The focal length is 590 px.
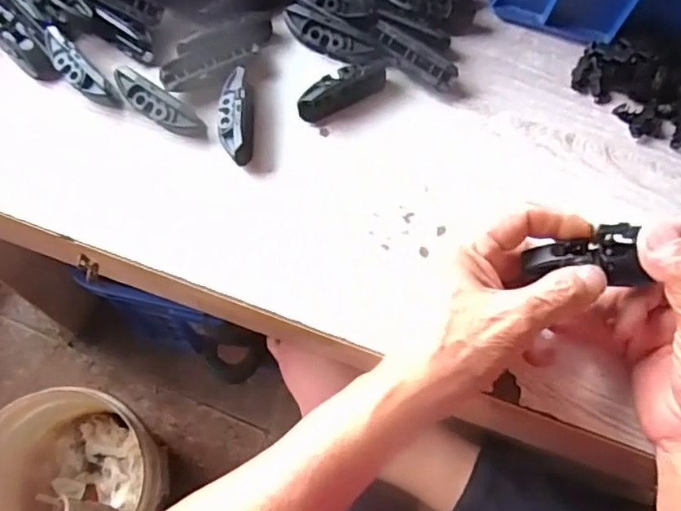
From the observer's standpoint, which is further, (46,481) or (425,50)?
(46,481)

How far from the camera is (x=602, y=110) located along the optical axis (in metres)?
0.45

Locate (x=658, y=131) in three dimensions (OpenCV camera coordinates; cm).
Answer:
(22.8, -8.7, 44.2)

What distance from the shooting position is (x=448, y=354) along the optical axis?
289 mm

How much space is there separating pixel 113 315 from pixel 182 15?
0.70 metres

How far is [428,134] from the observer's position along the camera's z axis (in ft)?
1.41

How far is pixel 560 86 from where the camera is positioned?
17.96 inches

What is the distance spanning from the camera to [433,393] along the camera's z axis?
28.8cm

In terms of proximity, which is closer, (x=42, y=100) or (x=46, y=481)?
(x=42, y=100)

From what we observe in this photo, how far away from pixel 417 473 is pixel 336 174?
0.28 m

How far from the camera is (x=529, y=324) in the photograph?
29.0 cm

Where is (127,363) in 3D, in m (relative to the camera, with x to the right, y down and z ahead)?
(-0.409, 0.208, 1.095)

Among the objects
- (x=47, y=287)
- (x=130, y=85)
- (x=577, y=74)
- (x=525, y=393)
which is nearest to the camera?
(x=525, y=393)

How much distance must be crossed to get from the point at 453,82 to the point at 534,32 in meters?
0.08

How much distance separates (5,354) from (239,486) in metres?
1.00

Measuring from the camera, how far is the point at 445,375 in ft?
0.94

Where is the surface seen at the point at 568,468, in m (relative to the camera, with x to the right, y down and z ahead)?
(0.213, 0.201, 0.543)

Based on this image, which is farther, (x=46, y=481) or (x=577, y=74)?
(x=46, y=481)

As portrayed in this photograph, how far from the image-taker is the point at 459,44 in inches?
17.99

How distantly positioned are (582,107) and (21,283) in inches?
30.14

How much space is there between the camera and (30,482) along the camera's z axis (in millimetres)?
873

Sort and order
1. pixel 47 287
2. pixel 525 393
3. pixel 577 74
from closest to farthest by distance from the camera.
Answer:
pixel 525 393 → pixel 577 74 → pixel 47 287

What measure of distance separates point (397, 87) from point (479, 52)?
6.9 cm
